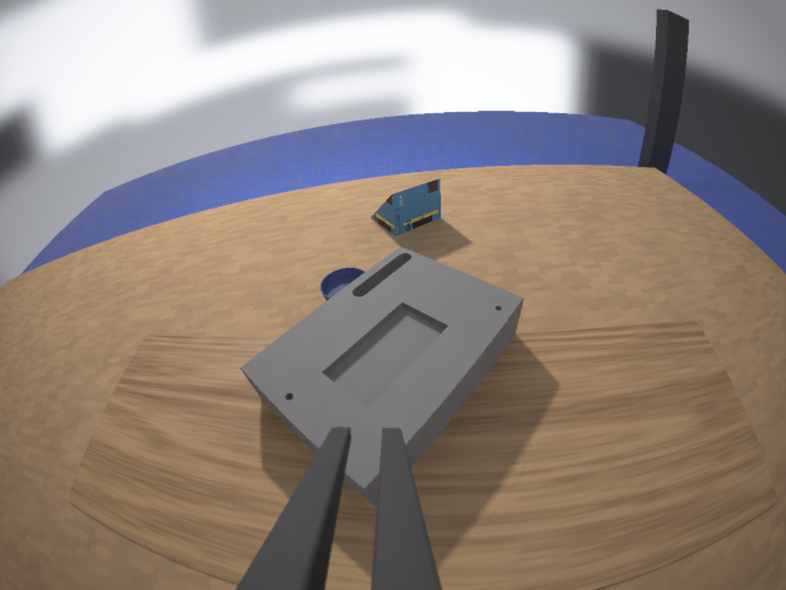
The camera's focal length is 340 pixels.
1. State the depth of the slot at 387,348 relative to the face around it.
~0.007m
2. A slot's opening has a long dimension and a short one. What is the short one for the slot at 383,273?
~0.014m
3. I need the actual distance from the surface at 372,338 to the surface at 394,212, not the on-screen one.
~0.213m
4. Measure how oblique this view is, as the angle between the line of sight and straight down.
~49 degrees
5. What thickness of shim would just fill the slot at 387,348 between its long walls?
~0.046m
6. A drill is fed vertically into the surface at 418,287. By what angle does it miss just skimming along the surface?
~90 degrees
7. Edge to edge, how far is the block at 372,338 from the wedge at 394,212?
~0.095m
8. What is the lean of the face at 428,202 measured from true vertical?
~0 degrees
